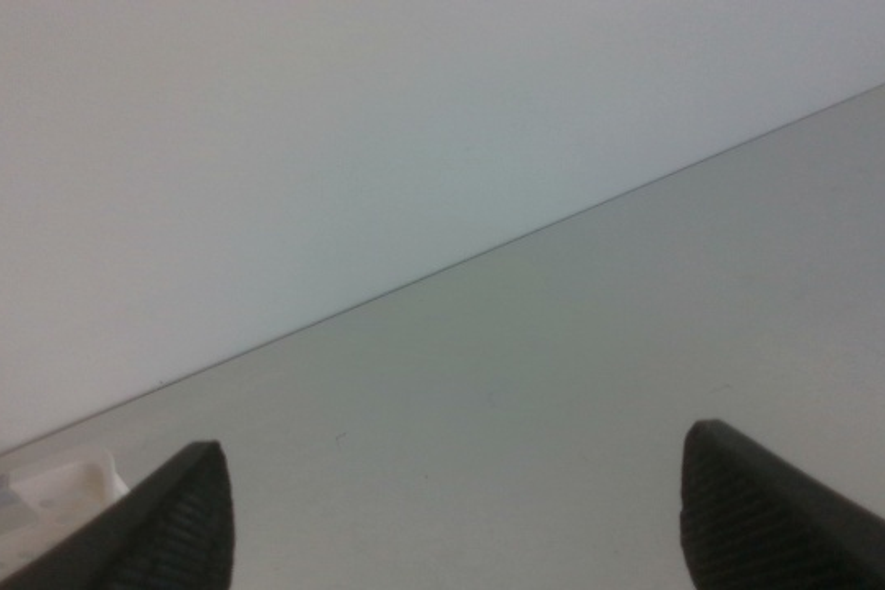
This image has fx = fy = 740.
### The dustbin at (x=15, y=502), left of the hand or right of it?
left

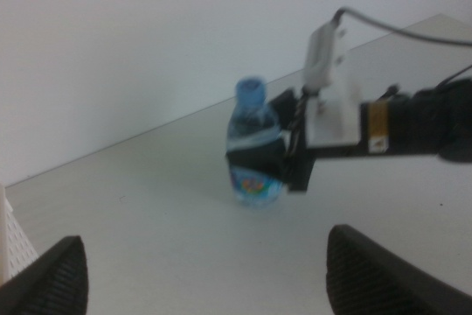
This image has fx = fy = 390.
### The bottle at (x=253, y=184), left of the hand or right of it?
right

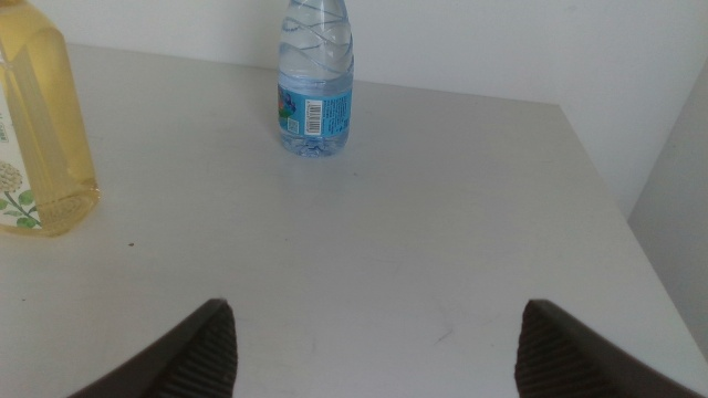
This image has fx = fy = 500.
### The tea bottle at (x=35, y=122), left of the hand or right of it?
left

